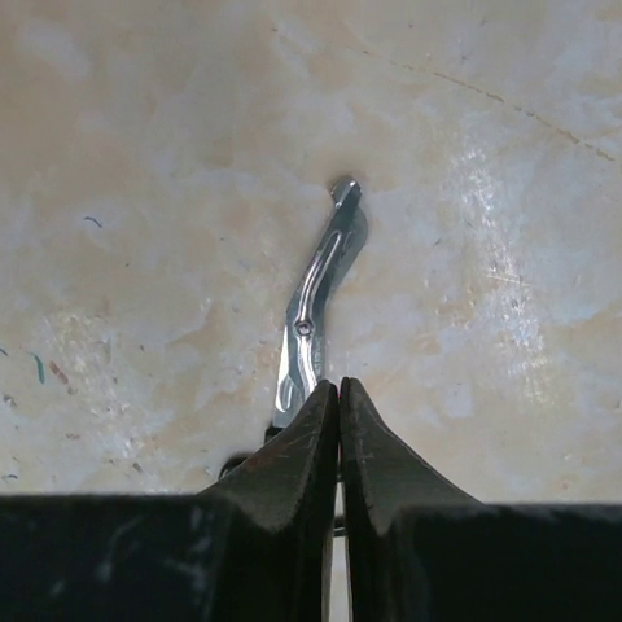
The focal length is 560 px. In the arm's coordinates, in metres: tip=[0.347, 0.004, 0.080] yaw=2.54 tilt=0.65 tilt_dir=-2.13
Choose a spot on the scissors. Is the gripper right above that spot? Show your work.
Scissors: pixel (316, 292)
Going straight down, the gripper lands at: (347, 331)
Error right in the image ≈ -0.012 m
Error up in the image ≈ 0.015 m
Image right, in the arm's axes = (cos(yaw), sin(yaw)) = (cos(2.54), sin(2.54)) = (-0.824, 0.566)
Image up, in the arm's axes = (-sin(yaw), cos(yaw)) = (-0.566, -0.824)
Move = error right × image right + error up × image up = -0.012 × (-0.824, 0.566) + 0.015 × (-0.566, -0.824) = (0.001, -0.019) m
Goal = tip + move = (0.347, 0.004) + (0.001, -0.019) = (0.348, -0.015) m
Distance to move = √(0.001² + (-0.019)²) = 0.019 m
Lined up (within 0.02 m)? 0.019 < 0.02, so yes
